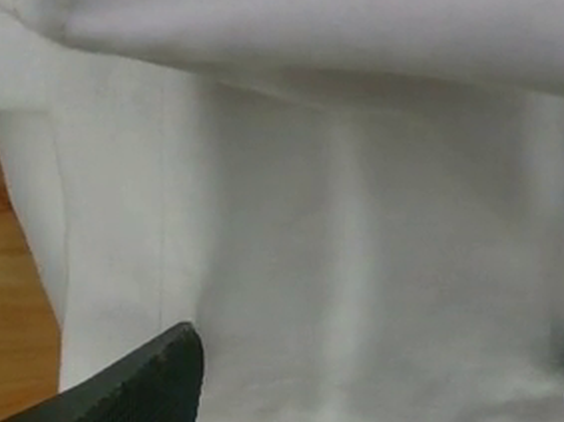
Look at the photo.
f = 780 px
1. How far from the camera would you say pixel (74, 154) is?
5.7 in.
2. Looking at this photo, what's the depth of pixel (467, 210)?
5.2 in.
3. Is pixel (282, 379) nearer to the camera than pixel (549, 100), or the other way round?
Pixel (549, 100).
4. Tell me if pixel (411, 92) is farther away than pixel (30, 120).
No.
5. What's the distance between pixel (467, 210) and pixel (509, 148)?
0.5 in.
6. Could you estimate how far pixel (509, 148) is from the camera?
4.9 in.
